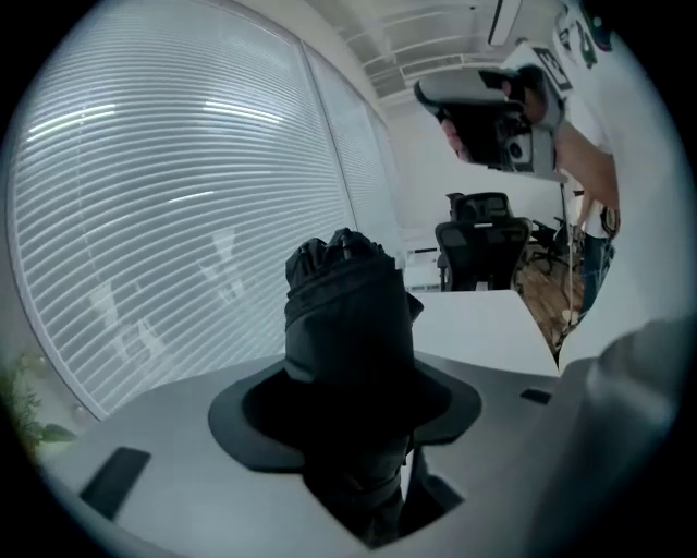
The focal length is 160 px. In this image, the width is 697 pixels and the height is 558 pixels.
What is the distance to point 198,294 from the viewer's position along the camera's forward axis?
0.883 feet

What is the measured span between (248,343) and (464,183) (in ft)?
10.345

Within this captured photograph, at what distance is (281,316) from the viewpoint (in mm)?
459

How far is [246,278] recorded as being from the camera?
0.372 metres

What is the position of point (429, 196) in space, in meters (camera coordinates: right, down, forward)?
(1.295, -1.301, 2.321)

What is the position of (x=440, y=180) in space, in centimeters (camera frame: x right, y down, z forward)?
(146.4, -155.7, 219.7)

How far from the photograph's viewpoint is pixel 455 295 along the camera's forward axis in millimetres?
420

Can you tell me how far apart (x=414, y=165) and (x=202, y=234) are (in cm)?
295.3

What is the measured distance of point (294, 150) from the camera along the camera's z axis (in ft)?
1.646

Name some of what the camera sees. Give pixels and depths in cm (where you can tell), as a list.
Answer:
- umbrella (346, 316)
- table (479, 327): 29.5 cm

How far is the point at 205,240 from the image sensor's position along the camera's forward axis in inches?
11.10

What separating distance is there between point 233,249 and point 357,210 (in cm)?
72.3

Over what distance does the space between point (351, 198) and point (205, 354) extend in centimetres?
88.4

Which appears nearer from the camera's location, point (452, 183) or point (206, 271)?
point (206, 271)

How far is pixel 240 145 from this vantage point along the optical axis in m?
0.328

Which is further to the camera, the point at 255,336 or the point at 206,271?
the point at 255,336

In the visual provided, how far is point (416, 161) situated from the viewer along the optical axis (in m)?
2.216

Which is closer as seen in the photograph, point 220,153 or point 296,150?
point 220,153
